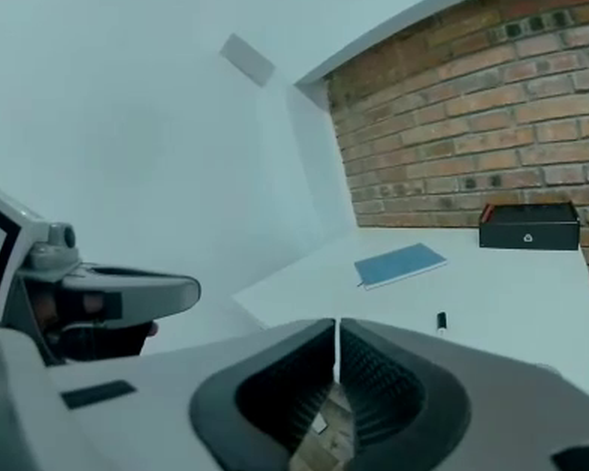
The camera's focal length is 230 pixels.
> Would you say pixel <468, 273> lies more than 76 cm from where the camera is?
Nope
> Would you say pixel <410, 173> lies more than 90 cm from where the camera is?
Nope
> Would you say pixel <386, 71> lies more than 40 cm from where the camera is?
Yep
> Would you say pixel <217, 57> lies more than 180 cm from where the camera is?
Nope
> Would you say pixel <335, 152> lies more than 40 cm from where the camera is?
Yep
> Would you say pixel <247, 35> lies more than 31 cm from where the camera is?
Yep
